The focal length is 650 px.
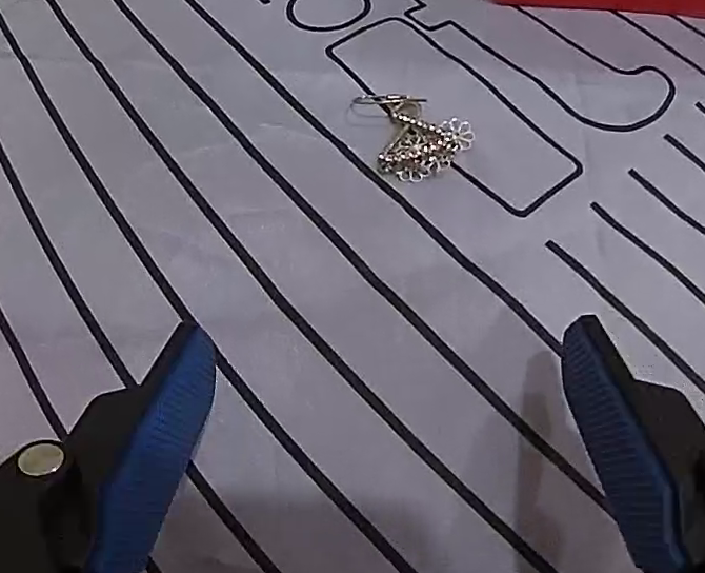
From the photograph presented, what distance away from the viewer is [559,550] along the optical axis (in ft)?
0.38

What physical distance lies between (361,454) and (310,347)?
0.03 meters

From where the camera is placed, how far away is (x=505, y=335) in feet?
0.45

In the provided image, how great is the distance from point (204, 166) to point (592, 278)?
0.10 meters

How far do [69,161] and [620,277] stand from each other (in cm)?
14.1

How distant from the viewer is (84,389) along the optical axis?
128mm

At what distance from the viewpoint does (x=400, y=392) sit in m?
0.13

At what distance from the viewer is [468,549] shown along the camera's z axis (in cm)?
11.5

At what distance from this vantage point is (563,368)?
0.12 metres

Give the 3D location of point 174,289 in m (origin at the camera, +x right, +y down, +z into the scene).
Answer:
(-0.039, 0.001, 0.140)

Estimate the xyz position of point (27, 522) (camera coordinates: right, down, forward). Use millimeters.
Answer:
(-38, 30, 68)

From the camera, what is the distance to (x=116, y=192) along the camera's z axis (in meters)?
0.15

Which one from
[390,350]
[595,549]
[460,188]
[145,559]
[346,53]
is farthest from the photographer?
[346,53]

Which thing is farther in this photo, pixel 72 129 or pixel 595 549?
pixel 72 129

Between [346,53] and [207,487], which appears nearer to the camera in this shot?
[207,487]

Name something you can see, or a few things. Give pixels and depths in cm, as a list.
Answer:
- bed [279,316]: 13.8 cm

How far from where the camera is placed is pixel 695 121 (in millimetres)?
167

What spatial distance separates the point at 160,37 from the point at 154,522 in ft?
0.47
